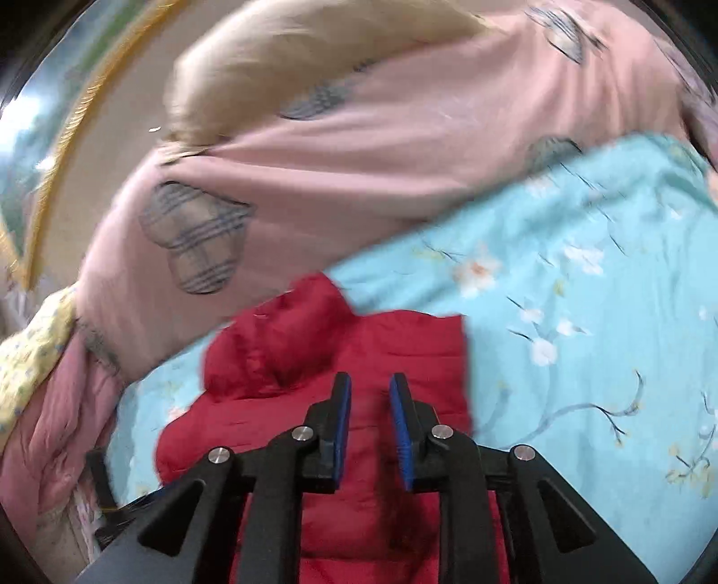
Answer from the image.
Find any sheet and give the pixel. (584, 315)
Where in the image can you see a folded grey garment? No folded grey garment in view, so I can't say.
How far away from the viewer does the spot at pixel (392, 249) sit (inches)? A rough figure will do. 13 in
